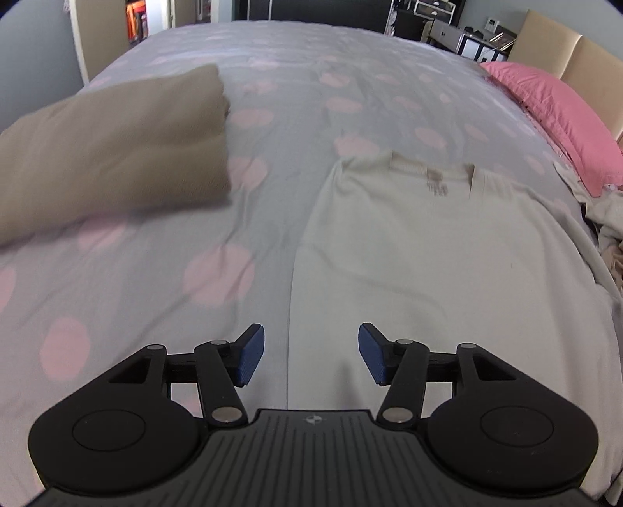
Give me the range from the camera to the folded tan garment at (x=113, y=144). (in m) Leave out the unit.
0.268
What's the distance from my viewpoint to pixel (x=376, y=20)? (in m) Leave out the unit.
1.678
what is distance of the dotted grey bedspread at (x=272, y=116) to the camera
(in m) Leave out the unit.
0.450
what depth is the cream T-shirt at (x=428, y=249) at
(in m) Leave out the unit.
0.324
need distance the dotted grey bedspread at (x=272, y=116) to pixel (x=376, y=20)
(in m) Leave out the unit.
2.117
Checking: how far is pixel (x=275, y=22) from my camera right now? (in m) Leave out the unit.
0.982
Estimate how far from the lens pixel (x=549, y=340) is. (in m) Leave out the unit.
0.269
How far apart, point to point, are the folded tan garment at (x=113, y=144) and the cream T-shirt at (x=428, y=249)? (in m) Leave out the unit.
0.400
